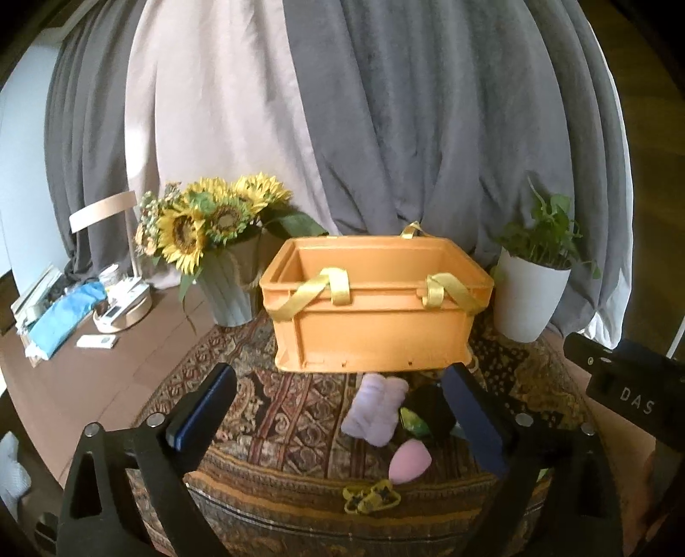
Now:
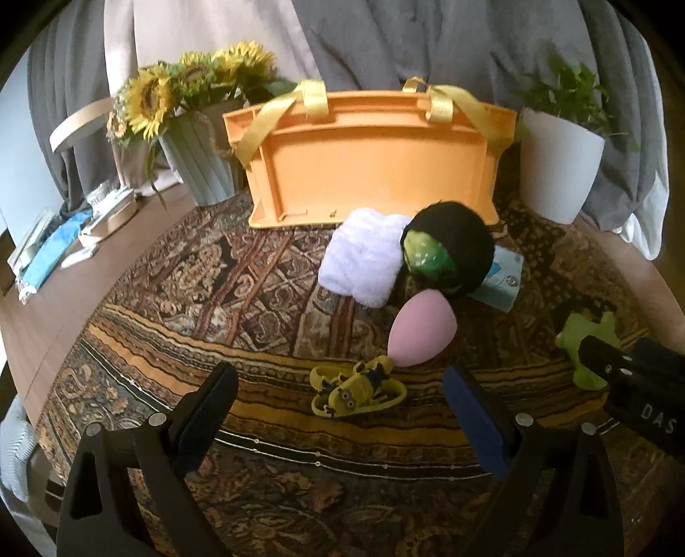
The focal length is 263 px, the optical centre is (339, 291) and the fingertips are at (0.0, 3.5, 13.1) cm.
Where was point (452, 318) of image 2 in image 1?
[428, 456]
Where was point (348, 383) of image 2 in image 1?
[368, 497]
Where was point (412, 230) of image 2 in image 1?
[406, 407]
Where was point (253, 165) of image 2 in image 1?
[283, 323]
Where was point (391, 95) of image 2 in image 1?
[398, 286]
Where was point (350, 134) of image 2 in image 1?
[364, 312]
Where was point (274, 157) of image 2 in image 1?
[301, 321]
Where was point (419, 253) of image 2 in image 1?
[409, 423]
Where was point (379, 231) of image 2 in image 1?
[384, 398]
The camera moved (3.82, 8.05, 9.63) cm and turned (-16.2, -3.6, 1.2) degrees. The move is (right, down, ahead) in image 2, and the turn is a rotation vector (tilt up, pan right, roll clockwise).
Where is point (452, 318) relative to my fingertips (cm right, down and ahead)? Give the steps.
In image 1: (428, 456)
Lens distortion: too large to triangulate
Depth by eye ~ 14.5 cm
Right of the camera ~ 6.7 cm
Down from the camera ~ 1.6 cm
From the fingertips = (right, down, depth) - fingertips = (6.7, 1.6, 14.5) - (0.0, 3.5, 13.1) = (6.7, -1.9, 1.4) cm
Between the fingers? no
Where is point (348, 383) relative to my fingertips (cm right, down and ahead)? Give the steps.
In image 1: (368, 497)
Lens distortion: too large to triangulate
Depth by eye ~ 12.9 cm
Right of the camera ~ 0.5 cm
Down from the camera ~ 4.7 cm
From the fingertips = (right, down, depth) - fingertips = (0.5, 4.7, 12.9) - (0.0, 3.5, 13.1) = (0.5, 1.2, -0.2) cm
Between the fingers? maybe
